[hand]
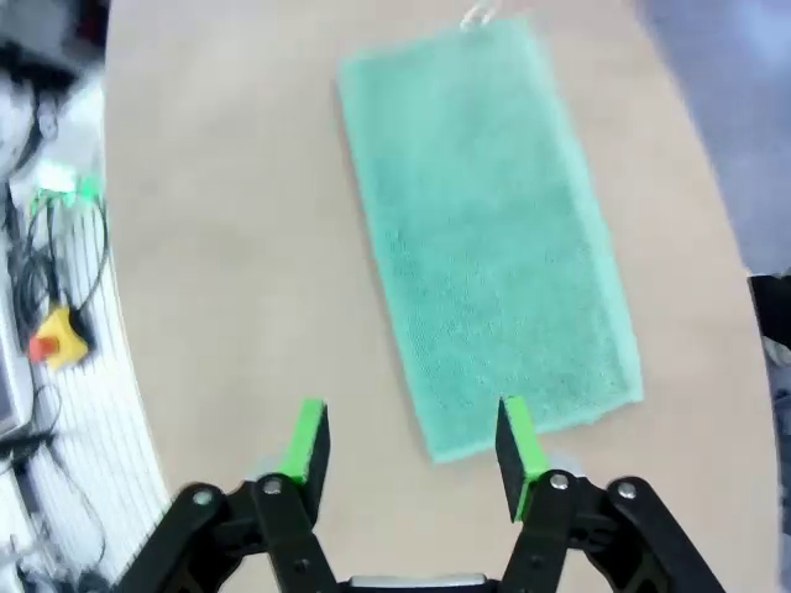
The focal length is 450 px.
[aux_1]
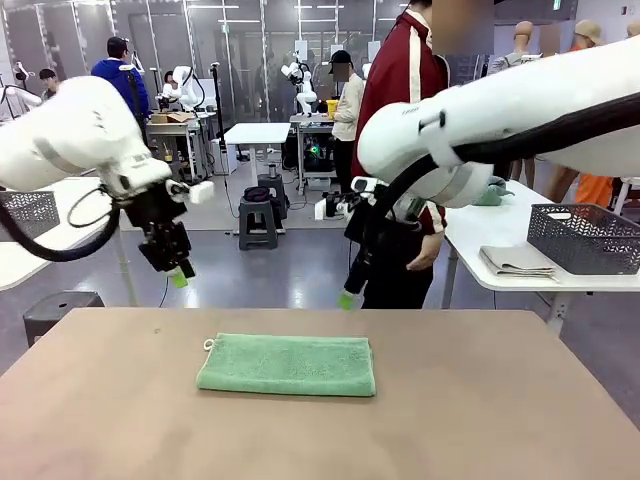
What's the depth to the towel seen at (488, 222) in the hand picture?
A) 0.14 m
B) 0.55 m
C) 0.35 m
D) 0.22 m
C)
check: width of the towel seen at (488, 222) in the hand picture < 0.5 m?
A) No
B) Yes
B)
